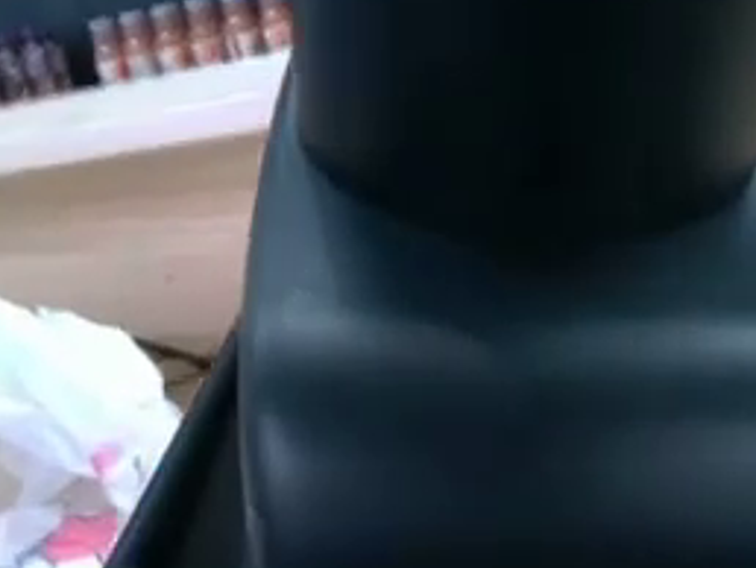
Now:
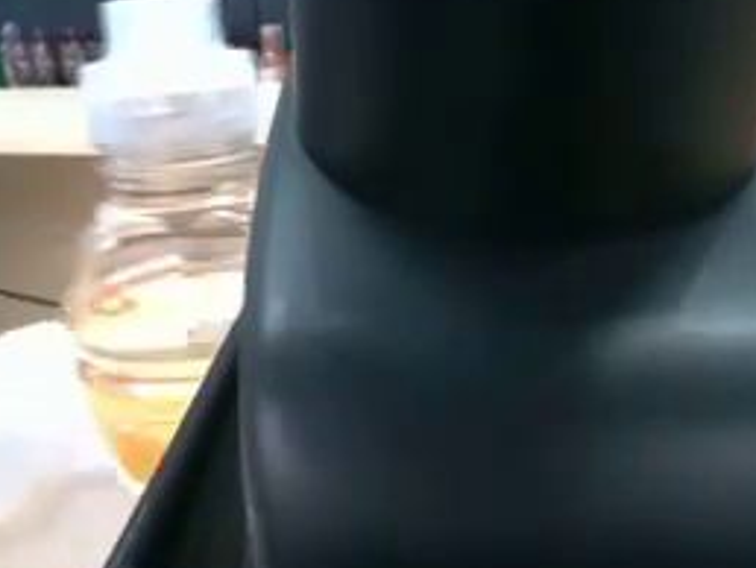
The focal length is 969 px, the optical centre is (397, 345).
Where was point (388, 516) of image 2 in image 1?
on the gripper
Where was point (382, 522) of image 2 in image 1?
on the gripper
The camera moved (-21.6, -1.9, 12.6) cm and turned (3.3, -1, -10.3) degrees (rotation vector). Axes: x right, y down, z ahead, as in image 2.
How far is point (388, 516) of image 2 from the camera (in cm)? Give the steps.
In image 1: it moves with the camera, so can't triangulate
Depth by eye: about 5.4 cm
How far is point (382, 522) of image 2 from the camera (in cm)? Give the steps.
In image 1: it moves with the camera, so can't triangulate
Depth by eye: about 5.4 cm
